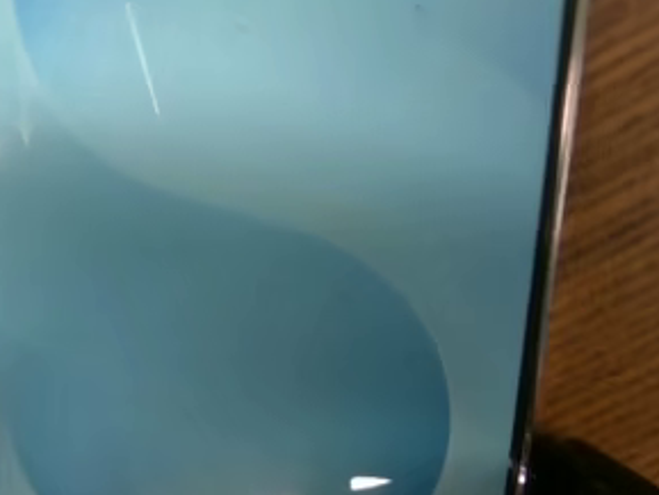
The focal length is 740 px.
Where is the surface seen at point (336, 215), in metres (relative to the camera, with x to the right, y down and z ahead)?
(0.001, -0.004, 0.084)

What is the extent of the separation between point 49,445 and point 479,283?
0.057m

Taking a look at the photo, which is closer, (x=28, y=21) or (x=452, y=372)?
(x=28, y=21)

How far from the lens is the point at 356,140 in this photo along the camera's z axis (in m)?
0.081

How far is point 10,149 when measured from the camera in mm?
78

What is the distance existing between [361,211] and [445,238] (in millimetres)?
11

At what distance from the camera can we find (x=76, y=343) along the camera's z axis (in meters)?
0.087

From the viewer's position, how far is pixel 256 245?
84 mm

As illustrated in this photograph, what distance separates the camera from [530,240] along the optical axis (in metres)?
0.090

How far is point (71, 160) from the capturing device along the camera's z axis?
7.9 cm

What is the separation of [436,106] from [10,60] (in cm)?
4.6

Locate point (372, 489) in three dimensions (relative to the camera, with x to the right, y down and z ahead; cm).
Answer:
(0.5, 3.1, 9.8)

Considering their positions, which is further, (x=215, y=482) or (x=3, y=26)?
(x=215, y=482)

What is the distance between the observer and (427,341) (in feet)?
0.301

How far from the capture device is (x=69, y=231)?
0.082 meters

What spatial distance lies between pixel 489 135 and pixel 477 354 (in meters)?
0.027

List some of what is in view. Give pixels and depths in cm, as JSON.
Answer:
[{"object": "phone", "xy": [233, 204], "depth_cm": 8.2}]
